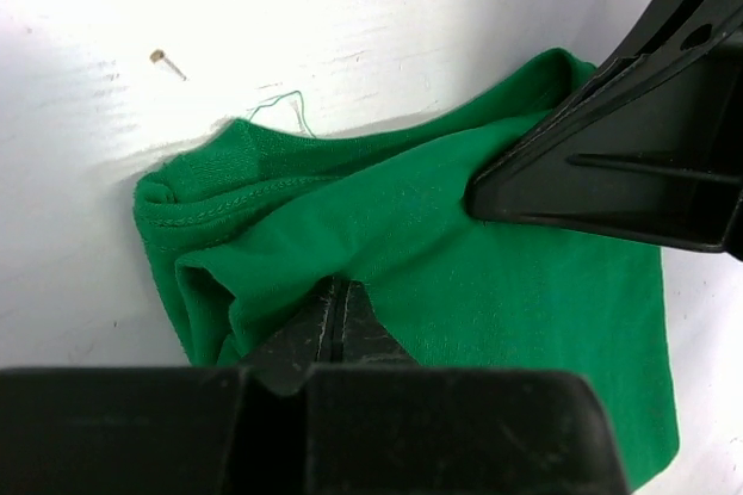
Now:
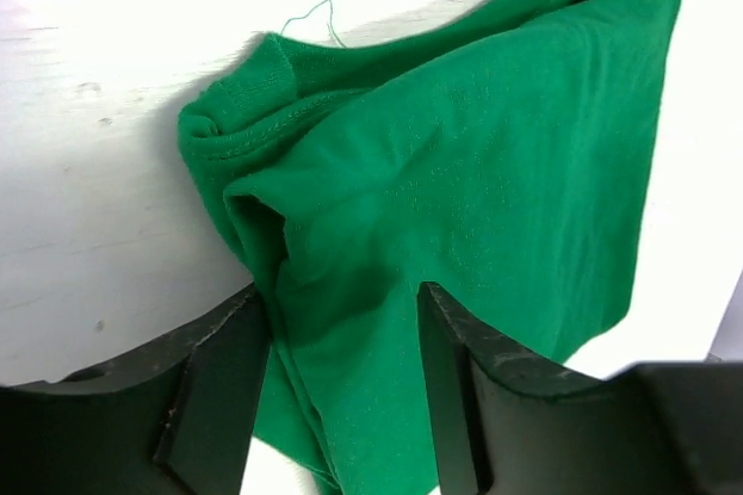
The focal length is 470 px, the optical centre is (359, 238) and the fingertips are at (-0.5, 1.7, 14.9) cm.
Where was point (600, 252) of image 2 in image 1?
[618, 387]
